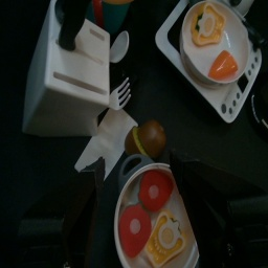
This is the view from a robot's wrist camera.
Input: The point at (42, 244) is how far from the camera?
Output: It's about 0.068 m away.
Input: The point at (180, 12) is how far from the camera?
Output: It's about 0.283 m away.
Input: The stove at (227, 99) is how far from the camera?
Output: It's about 0.271 m away.
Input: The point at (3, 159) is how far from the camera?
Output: It's about 0.235 m away.
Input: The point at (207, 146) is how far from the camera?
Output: It's about 0.281 m away.
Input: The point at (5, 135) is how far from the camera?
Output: It's about 0.241 m away.
